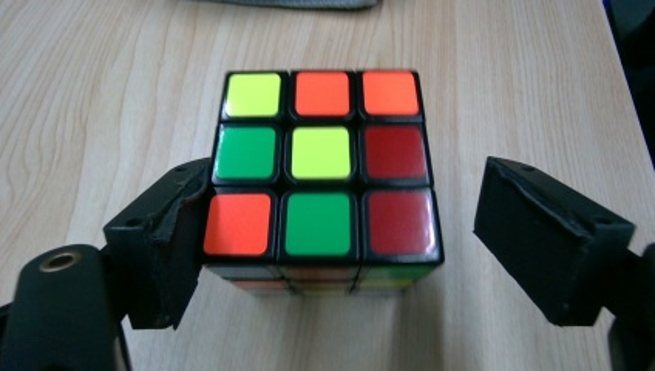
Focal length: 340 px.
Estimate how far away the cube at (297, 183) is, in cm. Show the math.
Actual span ~ 5.1 cm
Edges: (212, 183), (433, 183)
Span in pixels = 433 - 212 = 221 px
Distance = focal length * actual span / span in pixels = 340 * 5.1 / 221 = 7.8 cm
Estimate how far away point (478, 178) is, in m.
0.14
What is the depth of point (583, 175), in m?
0.14
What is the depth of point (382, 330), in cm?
11.9
